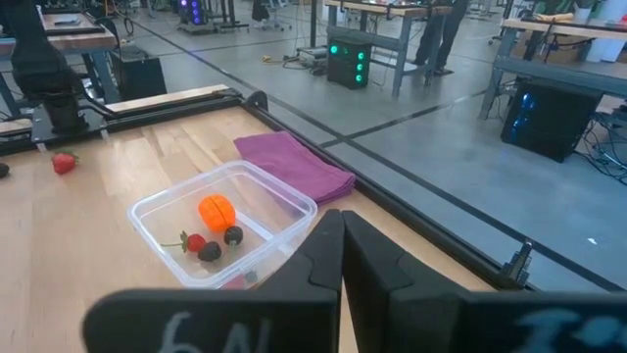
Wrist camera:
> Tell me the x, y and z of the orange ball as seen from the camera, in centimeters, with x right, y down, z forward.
(-12.1, 4.7, 40.5)
